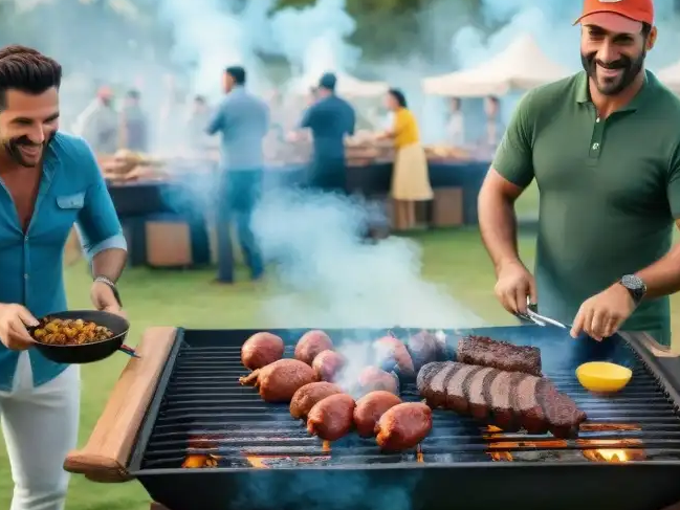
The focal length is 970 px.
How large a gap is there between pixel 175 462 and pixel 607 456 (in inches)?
45.8

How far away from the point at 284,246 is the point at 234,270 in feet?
3.69

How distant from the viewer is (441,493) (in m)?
2.52

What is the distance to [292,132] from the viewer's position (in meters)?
16.4

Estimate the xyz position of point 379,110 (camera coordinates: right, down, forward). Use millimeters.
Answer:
(1354, -4899, 32715)

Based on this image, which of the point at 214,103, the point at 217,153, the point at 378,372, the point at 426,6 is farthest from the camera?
the point at 426,6

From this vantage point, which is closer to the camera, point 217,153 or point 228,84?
point 228,84

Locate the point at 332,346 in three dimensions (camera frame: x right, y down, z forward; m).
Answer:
(-0.03, 0.33, 3.49)

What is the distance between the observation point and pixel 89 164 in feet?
12.4

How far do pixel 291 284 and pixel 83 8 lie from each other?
83.8 feet

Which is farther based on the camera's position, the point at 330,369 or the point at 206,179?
the point at 206,179

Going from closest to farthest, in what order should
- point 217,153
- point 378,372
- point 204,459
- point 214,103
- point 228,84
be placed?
point 204,459 → point 378,372 → point 228,84 → point 217,153 → point 214,103

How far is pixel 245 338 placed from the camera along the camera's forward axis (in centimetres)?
372

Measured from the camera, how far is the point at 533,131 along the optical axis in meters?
3.99

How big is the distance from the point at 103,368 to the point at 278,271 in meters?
4.24

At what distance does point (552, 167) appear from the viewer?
3871 mm

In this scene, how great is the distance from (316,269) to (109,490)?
22.7 ft

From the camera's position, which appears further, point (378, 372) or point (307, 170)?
point (307, 170)

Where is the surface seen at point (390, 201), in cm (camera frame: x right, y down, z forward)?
(78, -83, 1501)

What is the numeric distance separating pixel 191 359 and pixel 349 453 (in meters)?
1.02

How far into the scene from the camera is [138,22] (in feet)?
110

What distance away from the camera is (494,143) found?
18735 millimetres

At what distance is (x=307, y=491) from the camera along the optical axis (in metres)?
2.50
